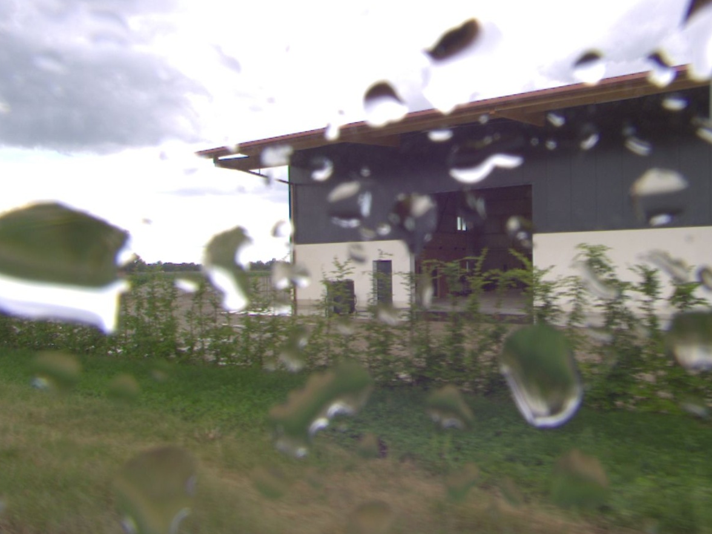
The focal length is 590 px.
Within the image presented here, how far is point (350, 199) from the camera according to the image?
97.0ft

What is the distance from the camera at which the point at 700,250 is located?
65.3 feet

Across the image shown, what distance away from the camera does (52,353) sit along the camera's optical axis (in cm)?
1318

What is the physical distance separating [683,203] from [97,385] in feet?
63.2

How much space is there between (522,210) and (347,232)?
22.1 m

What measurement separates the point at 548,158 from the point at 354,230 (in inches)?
401

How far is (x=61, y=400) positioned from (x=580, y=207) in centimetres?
1926

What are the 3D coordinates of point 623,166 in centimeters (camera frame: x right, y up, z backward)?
(1012, 367, -2154)

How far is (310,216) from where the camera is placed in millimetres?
31214

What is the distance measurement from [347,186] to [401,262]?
4870mm

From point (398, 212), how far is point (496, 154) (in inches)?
214

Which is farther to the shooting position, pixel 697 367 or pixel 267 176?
pixel 267 176

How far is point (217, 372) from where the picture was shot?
1000 cm

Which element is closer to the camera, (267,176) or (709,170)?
(709,170)

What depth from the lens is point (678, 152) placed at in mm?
20360

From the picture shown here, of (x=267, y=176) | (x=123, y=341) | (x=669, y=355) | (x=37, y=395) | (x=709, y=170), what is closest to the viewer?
(x=669, y=355)

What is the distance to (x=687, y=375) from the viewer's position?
5.97 m

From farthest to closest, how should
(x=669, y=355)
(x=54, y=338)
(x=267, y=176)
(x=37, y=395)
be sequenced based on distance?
(x=267, y=176) > (x=54, y=338) > (x=37, y=395) > (x=669, y=355)

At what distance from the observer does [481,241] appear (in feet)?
161

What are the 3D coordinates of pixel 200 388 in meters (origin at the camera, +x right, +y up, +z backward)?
(-2.35, -1.78, -9.38)

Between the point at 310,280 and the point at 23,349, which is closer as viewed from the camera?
the point at 23,349

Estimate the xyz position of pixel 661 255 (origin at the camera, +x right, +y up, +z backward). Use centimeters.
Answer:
(1120, 41, -2072)

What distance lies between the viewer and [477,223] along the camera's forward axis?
49.0 meters
